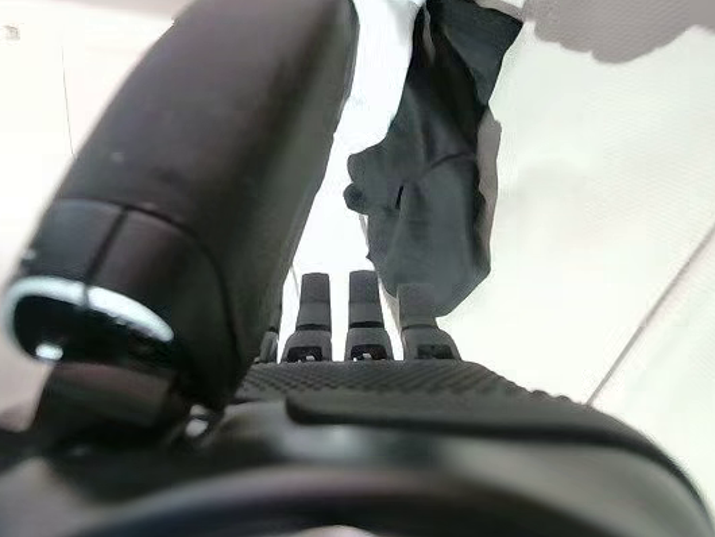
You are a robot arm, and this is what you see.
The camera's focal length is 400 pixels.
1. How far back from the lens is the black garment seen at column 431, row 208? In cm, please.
41.3 cm
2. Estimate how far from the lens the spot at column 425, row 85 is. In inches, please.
15.0 in
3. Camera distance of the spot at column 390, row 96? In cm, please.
37.1 cm
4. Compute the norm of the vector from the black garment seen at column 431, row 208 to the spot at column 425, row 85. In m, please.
0.113 m
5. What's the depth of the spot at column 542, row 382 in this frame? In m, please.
0.373 m
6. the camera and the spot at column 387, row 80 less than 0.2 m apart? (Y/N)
N
